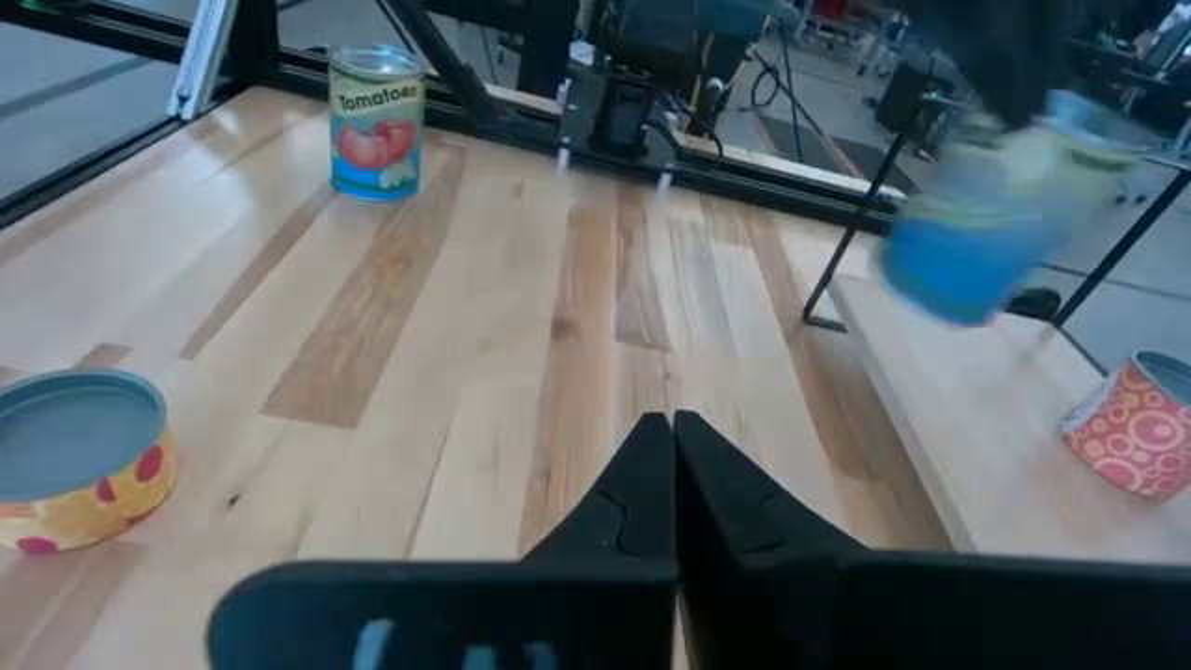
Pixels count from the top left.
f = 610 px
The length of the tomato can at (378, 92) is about 0.112 meters.
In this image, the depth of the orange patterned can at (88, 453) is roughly 0.227 meters.
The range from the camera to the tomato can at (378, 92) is 0.424 meters.
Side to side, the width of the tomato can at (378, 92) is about 0.065 meters.
